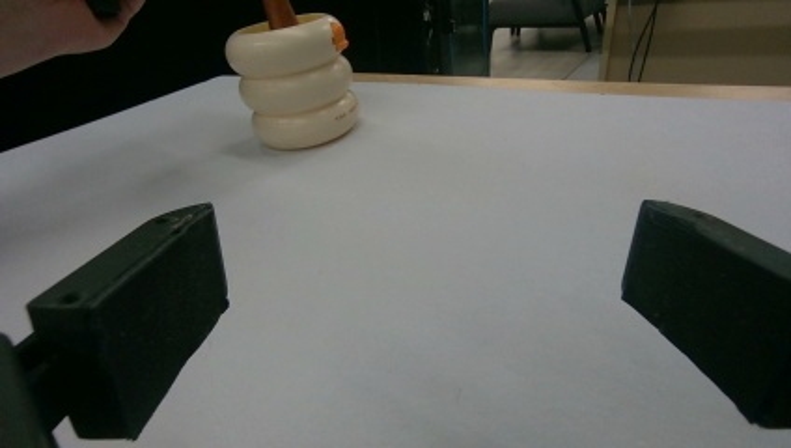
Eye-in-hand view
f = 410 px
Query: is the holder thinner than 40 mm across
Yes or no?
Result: no
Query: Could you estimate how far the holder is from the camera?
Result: 331 mm
